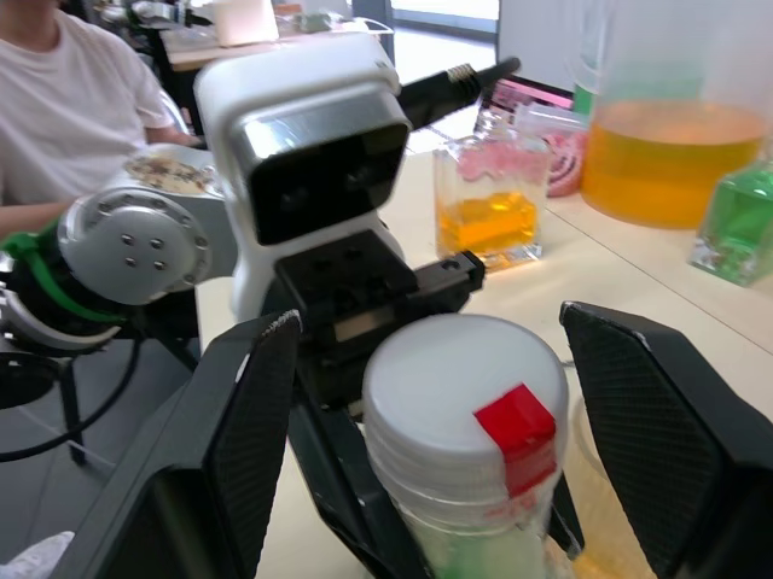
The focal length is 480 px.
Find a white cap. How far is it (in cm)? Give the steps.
Pixel: (452, 364)
Endpoints: (465, 315), (465, 524)
Span in pixels = 524 - 315 = 209 px
Real span ~ 3.9 cm
Depth = focal length * real span / span in pixels = 480 * 3.9 / 209 = 9.0 cm
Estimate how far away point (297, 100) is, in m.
0.11
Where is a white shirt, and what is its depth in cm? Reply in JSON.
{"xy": [79, 103], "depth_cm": 89.2}
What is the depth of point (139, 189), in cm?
20.0
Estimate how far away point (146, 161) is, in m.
0.21
